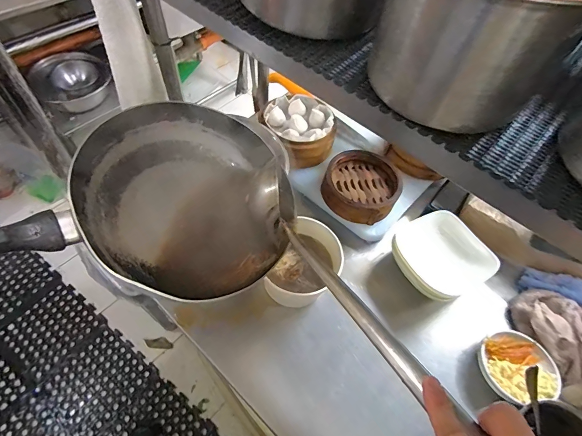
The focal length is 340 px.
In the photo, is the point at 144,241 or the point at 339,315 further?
the point at 339,315

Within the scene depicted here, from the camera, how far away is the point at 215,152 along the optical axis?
54.6cm

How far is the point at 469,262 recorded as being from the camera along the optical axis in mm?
618

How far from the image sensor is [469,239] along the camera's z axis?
618mm

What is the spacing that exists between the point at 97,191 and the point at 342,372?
1.493 feet

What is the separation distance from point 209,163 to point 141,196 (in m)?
0.116

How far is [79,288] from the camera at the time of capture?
1.415 metres

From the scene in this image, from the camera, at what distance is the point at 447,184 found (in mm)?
711

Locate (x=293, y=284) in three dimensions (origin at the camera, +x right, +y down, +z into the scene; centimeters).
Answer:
(0.3, 10.8, 55.3)

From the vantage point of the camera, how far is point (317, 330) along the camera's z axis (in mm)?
597

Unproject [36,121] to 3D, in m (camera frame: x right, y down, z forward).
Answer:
(-1.085, -0.410, 1.428)

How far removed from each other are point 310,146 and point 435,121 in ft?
1.472

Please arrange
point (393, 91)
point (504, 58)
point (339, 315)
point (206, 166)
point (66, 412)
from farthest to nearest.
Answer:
1. point (66, 412)
2. point (339, 315)
3. point (206, 166)
4. point (393, 91)
5. point (504, 58)

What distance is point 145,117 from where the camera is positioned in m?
0.485

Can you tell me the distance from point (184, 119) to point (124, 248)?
0.209m

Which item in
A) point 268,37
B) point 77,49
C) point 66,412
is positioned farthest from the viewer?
point 77,49

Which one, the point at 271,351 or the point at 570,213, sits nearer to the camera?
the point at 570,213

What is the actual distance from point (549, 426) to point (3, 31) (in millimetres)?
2084

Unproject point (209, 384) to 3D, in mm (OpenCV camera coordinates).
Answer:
(-307, 623, 1273)

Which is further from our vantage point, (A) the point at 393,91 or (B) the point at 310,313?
(B) the point at 310,313

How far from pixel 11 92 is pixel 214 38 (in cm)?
105.2

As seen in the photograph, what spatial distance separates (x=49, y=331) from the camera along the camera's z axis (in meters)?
1.305

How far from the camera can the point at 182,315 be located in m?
0.574
